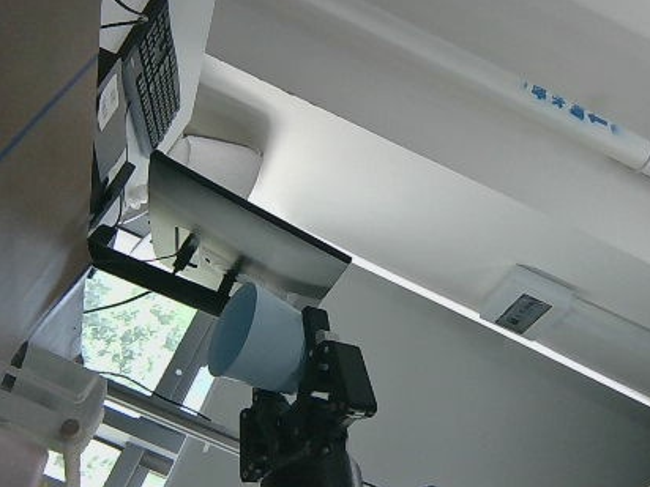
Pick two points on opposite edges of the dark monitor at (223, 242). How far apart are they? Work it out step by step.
Physical size ≈ 31.1 cm
Endpoints: (148, 201), (322, 296)
Apparent size = √((322 − 148)² + (296 − 201)²) = 198 px
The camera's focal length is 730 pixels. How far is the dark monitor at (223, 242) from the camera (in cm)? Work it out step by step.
Distance from the camera = focal length × physical size ÷ apparent size = 730 × 31.1 ÷ 198 = 114.7 cm
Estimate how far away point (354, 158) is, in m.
2.517
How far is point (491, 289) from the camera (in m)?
2.832
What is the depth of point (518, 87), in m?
2.540
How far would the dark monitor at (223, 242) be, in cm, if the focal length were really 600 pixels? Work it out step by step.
Distance from the camera = focal length × physical size ÷ apparent size = 600 × 31.1 ÷ 198 = 94.2 cm
